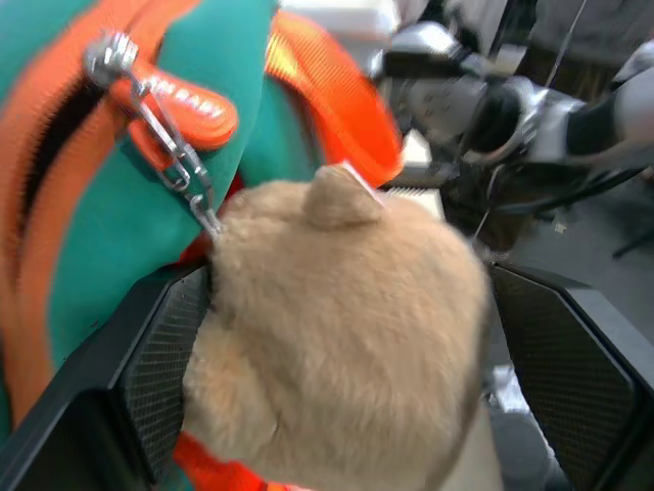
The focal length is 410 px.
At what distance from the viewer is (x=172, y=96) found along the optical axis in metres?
0.080

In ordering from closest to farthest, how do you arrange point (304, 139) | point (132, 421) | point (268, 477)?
1. point (132, 421)
2. point (268, 477)
3. point (304, 139)

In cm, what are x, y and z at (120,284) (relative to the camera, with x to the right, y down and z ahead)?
(-4.2, 0.8, 8.1)

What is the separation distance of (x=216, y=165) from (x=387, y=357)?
5.4 centimetres

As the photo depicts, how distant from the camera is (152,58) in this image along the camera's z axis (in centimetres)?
8.7

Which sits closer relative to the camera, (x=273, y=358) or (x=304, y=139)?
(x=273, y=358)

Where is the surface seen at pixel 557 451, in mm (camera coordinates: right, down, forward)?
(43, 38, 74)

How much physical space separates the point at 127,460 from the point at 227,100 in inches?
2.87

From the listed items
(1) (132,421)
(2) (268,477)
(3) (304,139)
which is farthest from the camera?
(3) (304,139)

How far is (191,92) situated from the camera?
83mm

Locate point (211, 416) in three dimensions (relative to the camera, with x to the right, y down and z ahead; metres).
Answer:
(-0.022, 0.033, 0.077)

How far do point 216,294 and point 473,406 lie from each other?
5.9 centimetres

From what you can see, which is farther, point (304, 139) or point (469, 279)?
point (304, 139)

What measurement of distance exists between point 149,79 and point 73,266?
40 millimetres

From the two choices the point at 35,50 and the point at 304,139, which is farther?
the point at 304,139

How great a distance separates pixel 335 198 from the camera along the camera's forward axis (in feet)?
0.272

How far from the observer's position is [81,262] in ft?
0.254

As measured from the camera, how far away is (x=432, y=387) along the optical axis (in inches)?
3.04

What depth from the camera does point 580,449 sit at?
67 millimetres

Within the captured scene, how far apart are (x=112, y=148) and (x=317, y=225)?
0.044 metres

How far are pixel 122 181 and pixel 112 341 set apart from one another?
0.108ft

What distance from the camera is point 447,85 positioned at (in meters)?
0.269

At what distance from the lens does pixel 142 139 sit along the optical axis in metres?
0.077
